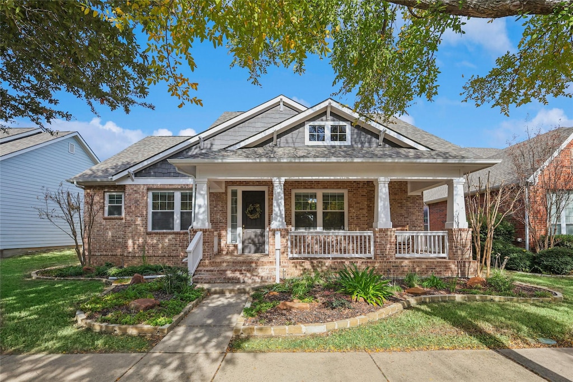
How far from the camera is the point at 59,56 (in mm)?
6477

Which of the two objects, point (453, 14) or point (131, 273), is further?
point (131, 273)

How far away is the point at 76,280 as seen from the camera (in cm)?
934

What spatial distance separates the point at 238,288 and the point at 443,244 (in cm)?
683

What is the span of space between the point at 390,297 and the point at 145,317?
4.92 meters

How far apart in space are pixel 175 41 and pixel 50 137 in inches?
708

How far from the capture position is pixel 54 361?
417 centimetres

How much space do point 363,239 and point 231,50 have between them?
6654mm

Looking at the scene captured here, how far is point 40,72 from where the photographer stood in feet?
23.9

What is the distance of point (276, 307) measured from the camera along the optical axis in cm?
593

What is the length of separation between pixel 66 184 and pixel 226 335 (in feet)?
65.0

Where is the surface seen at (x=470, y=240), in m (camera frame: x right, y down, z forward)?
(5.54, 1.48, 9.27)

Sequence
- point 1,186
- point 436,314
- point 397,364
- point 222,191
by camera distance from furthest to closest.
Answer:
1. point 1,186
2. point 222,191
3. point 436,314
4. point 397,364

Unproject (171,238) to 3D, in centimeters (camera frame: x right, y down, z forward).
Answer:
(-444, 184, 1189)

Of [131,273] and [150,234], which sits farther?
[150,234]

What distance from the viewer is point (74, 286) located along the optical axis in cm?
842

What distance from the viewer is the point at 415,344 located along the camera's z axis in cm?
459

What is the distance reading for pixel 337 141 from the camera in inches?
414

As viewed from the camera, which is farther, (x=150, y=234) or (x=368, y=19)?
(x=150, y=234)

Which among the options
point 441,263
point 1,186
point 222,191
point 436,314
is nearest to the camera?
point 436,314

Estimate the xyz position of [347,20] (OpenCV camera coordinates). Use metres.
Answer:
(1.31, -3.69, 6.66)

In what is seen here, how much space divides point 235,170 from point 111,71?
395cm

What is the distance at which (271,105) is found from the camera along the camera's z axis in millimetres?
12867
